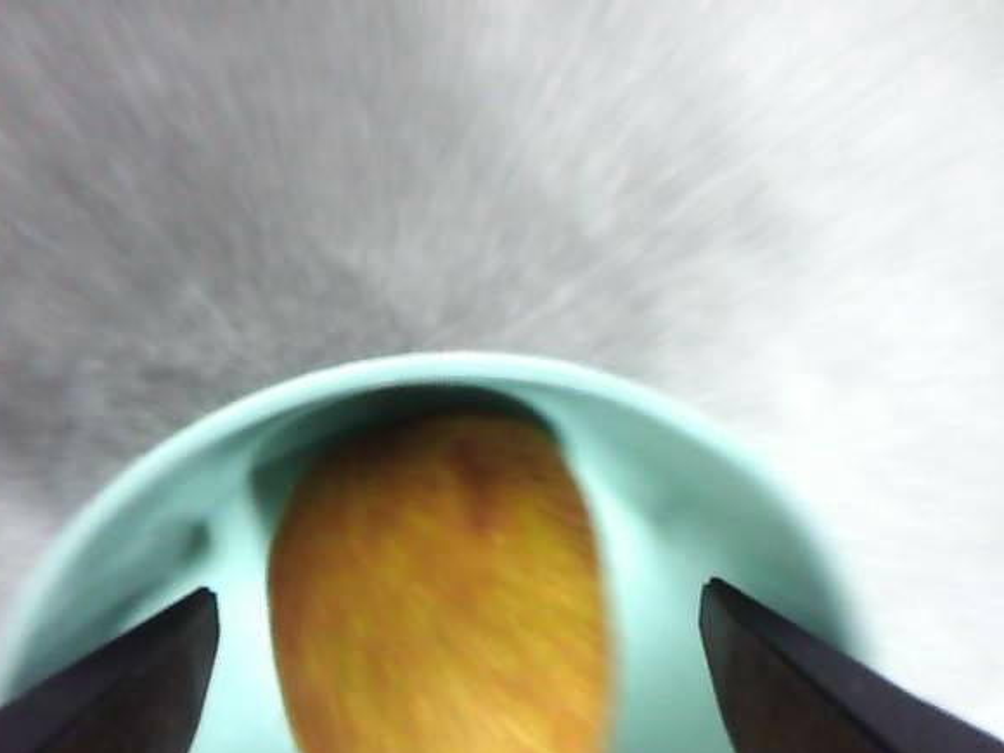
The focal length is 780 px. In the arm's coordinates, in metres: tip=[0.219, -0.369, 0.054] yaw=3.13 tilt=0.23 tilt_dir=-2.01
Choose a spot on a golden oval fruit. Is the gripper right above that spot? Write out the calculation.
Golden oval fruit: pixel (442, 606)
Spot straight below the gripper: (469, 605)
Error right in the picture ≈ -0.005 m
Error up in the picture ≈ 0.004 m
Picture right, in the arm's axes = (cos(yaw), sin(yaw)) = (cos(3.13), sin(3.13)) = (-1.000, 0.012)
Picture up, in the arm's axes = (-sin(yaw), cos(yaw)) = (-0.012, -1.000)
Move = error right × picture right + error up × picture up = -0.005 × (-1.000, 0.012) + 0.004 × (-0.012, -1.000) = (0.005, -0.004) m
Target = tip + move = (0.219, -0.369) + (0.005, -0.004) = (0.224, -0.373) m
Distance to move = √(0.005² + (-0.004)²) = 0.006 m
Lined up (within 0.02 m)? 0.006 < 0.02, so yes
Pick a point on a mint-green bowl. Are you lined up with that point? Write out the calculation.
Mint-green bowl: pixel (710, 502)
Spot straight below the gripper: (469, 605)
Error right in the picture ≈ 0.051 m
Error up in the picture ≈ 0.008 m
Picture right, in the arm's axes = (cos(yaw), sin(yaw)) = (cos(3.13), sin(3.13)) = (-1.000, 0.012)
Picture up, in the arm's axes = (-sin(yaw), cos(yaw)) = (-0.012, -1.000)
Move = error right × picture right + error up × picture up = 0.051 × (-1.000, 0.012) + 0.008 × (-0.012, -1.000) = (-0.051, -0.007) m
Target = tip + move = (0.219, -0.369) + (-0.051, -0.007) = (0.168, -0.376) m
Distance to move = √((-0.051)² + (-0.007)²) = 0.051 m
Lined up (within 0.02 m)? 0.051 ≥ 0.02, so no
